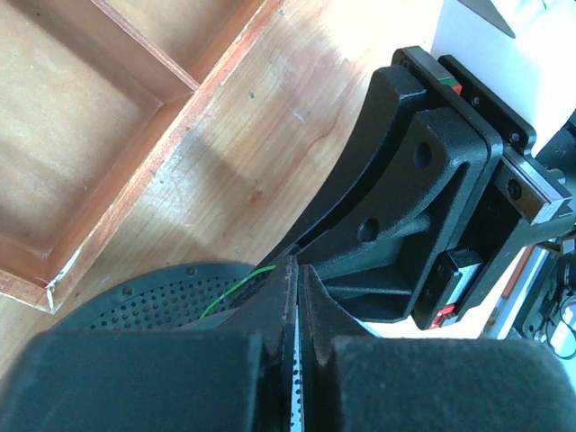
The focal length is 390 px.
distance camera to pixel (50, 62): 6 in
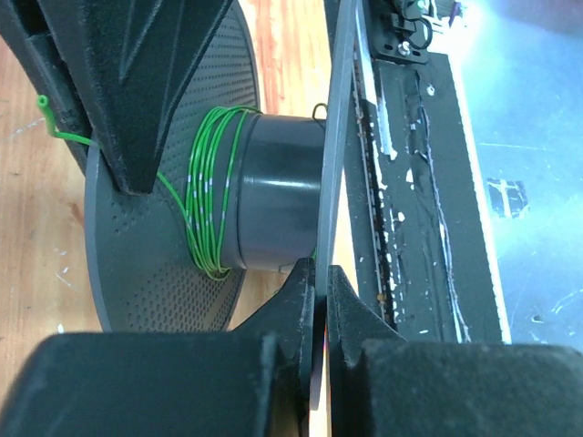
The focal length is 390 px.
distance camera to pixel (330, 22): 16 in
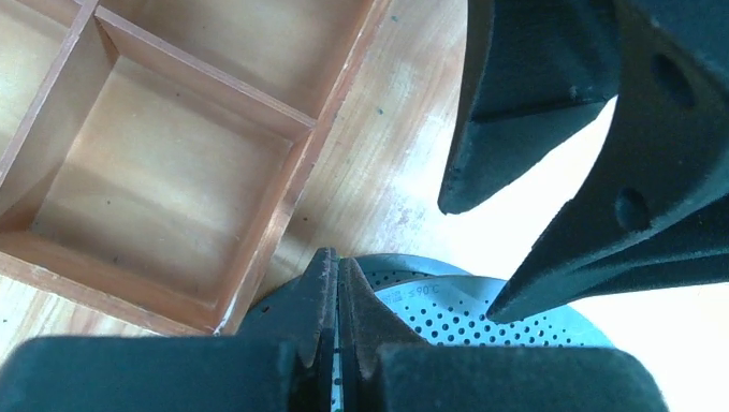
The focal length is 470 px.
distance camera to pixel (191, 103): 8 in
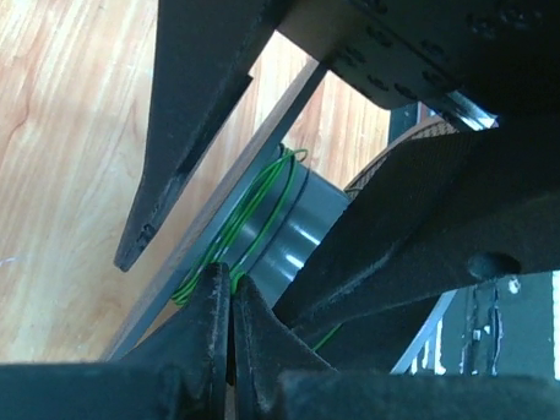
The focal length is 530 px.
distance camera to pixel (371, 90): 6 in
